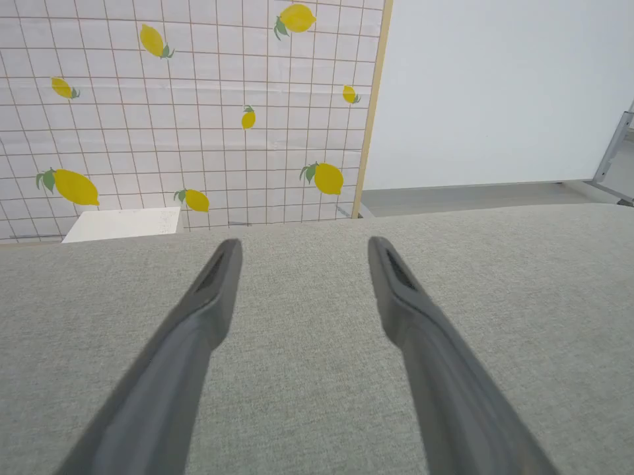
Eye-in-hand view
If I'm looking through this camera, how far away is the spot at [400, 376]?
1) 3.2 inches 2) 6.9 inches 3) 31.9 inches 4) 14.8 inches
2)
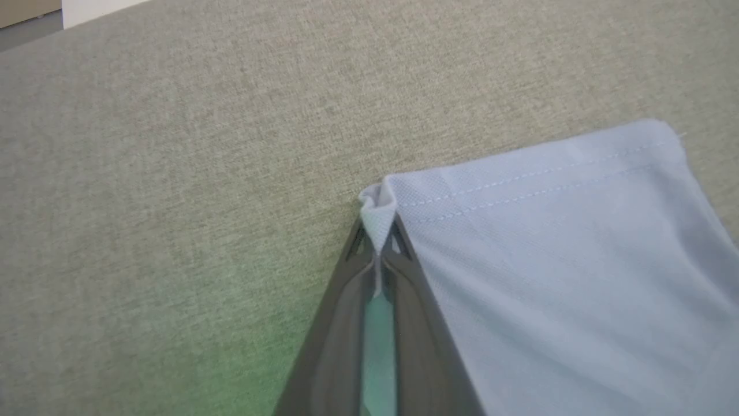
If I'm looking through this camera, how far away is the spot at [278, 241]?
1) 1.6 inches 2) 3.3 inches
2)
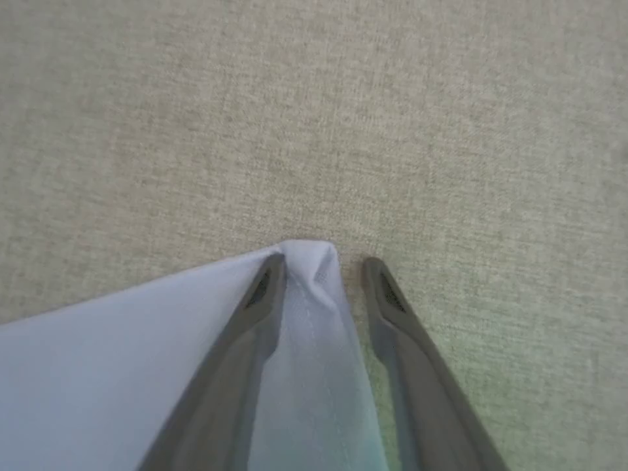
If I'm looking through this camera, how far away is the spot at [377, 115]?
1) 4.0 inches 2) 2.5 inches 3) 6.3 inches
1)
